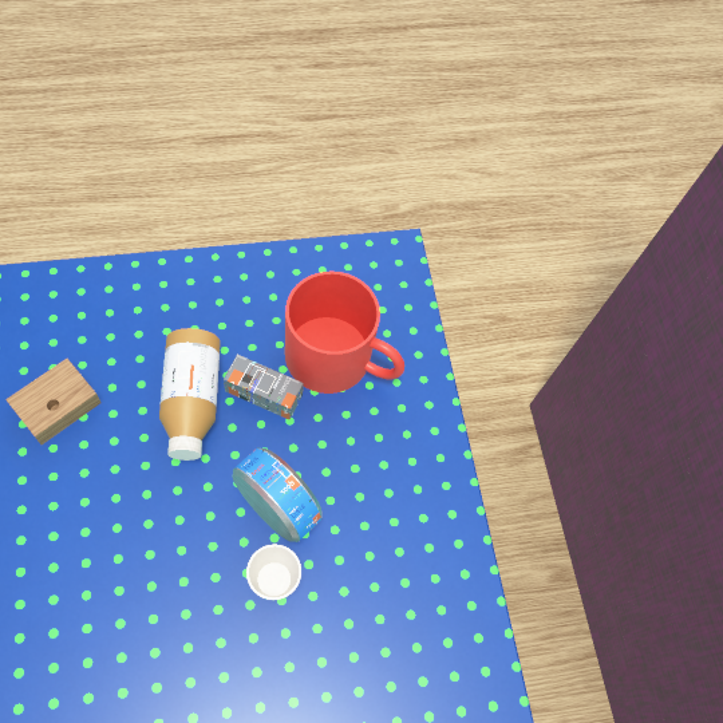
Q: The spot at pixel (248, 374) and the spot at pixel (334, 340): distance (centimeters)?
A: 10.2
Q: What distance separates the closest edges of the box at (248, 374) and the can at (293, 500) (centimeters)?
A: 5.4
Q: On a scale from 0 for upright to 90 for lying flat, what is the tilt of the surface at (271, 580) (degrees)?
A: 90
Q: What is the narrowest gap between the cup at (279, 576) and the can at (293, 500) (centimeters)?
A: 0.7
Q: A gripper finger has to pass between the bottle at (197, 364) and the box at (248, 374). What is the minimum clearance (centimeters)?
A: 0.5
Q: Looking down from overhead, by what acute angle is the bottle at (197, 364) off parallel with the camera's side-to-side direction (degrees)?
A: 89
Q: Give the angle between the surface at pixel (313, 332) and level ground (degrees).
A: 0
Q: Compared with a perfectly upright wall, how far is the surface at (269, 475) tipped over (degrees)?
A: 80
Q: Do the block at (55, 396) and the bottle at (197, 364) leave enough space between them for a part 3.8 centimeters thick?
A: Yes
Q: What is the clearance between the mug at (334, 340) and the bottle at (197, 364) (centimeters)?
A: 6.3
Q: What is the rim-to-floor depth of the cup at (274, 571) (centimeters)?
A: 3.5
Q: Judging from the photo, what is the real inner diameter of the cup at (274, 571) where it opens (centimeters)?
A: 4.3
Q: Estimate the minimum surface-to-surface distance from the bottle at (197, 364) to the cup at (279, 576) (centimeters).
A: 10.4
